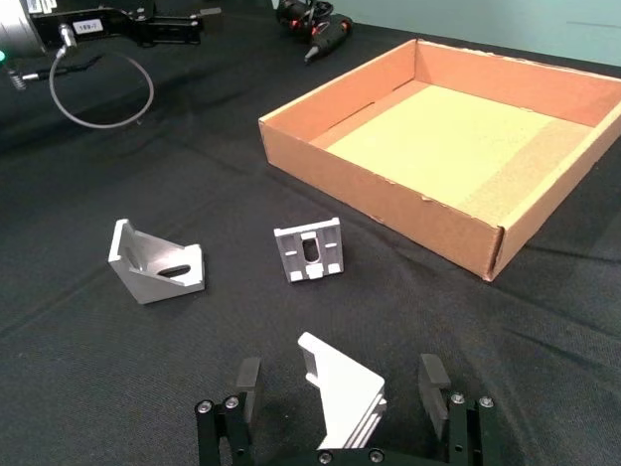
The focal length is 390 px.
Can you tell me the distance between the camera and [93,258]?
0.877 ft

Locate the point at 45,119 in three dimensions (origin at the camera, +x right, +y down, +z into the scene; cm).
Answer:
(-30.6, -13.1, 44.7)

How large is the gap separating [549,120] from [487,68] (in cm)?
7.2

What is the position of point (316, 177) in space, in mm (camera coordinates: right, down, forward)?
(4, -41, 287)

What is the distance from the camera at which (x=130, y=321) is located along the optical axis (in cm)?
22.5

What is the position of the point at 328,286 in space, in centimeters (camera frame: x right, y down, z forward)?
(1.0, 3.1, 22.7)

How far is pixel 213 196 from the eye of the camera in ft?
0.998

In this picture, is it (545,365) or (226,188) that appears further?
(226,188)

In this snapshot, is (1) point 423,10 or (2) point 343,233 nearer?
(2) point 343,233

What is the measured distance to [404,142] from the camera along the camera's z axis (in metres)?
0.327

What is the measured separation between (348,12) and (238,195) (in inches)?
31.36

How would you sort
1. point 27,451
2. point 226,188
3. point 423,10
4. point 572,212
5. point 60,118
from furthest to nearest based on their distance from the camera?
point 423,10 → point 60,118 → point 226,188 → point 572,212 → point 27,451

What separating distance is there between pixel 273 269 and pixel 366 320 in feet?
0.218

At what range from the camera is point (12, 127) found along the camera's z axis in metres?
0.440

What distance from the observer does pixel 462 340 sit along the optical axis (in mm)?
193

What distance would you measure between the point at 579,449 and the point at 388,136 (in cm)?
25.2

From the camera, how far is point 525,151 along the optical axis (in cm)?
29.8

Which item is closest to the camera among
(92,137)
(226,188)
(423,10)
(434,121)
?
(226,188)

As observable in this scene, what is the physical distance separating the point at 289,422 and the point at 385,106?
30.0cm

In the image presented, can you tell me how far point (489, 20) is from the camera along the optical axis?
2.287 feet

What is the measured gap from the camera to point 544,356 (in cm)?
18.2

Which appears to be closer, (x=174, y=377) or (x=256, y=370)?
(x=256, y=370)

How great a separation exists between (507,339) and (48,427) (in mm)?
225
